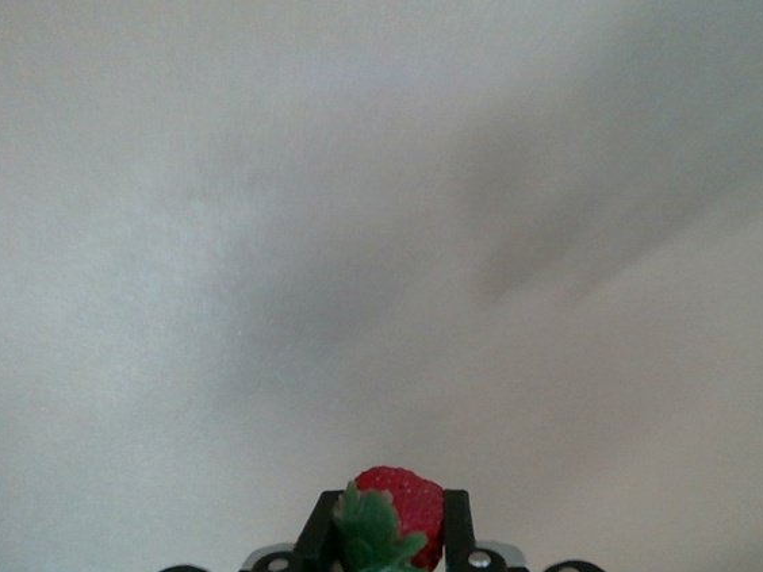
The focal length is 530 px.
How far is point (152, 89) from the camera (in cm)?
19.8
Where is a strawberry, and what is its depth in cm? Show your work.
Position in the image: (387, 514)
Edge pixels: (337, 530), (443, 530)
Apparent size = 443 - 337 = 106 px
Actual size ~ 2.7 cm
Depth = focal length * actual size / apparent size = 530 * 2.7 / 106 = 13.5 cm
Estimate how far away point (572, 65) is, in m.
0.19
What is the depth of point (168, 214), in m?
0.22
